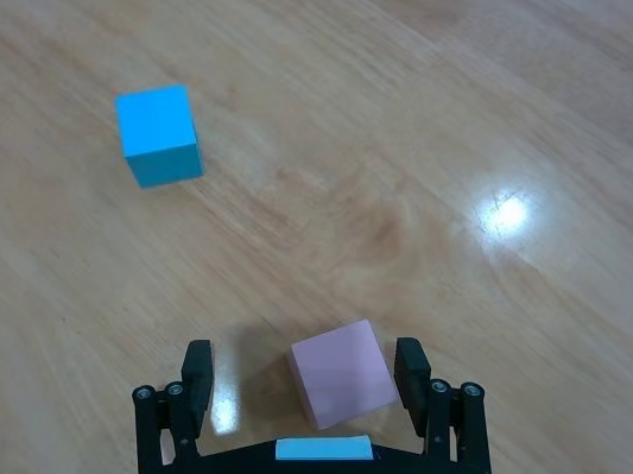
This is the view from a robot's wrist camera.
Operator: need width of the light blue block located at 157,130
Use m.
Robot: 0.030m.
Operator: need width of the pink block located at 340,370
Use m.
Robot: 0.032m.
